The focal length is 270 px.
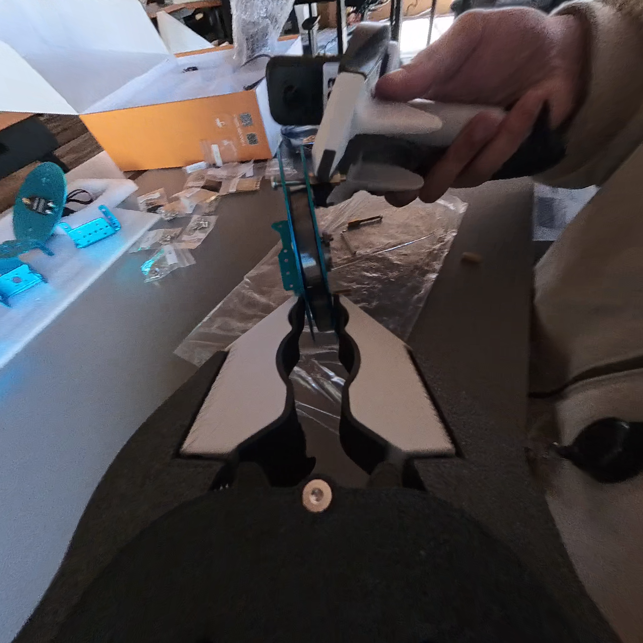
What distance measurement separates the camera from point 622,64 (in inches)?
6.60

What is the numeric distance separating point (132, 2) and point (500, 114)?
0.782 metres

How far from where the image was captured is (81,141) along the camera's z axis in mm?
2709

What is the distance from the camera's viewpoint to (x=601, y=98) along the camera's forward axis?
0.580 ft

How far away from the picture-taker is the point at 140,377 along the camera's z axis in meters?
0.232

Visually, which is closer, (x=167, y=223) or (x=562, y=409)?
(x=562, y=409)

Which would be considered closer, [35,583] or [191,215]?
[35,583]

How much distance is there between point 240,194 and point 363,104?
28.4 cm

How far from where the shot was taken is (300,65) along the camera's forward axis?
0.209 metres

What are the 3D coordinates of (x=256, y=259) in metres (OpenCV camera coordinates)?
(-0.072, -0.070, 0.301)

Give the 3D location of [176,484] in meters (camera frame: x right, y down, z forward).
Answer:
(-0.031, 0.034, 0.057)

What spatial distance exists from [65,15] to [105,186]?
497 millimetres

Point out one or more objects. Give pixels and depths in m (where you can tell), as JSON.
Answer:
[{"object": "clear plastic sheet", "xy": [382, 257]}, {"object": "orange box", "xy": [173, 132], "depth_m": 0.411}, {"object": "perforated teal bracket", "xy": [287, 257]}, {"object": "grey table", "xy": [139, 313], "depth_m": 0.276}, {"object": "disc assembly", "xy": [309, 250], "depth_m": 0.122}, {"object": "brass standoff", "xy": [339, 178], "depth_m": 0.135}]

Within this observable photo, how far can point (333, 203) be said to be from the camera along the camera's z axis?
0.488 ft

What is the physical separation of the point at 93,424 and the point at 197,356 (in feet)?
0.299

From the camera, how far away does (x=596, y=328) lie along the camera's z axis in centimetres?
17.1

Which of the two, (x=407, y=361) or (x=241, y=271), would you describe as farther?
(x=241, y=271)

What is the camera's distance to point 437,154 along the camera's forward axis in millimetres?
194
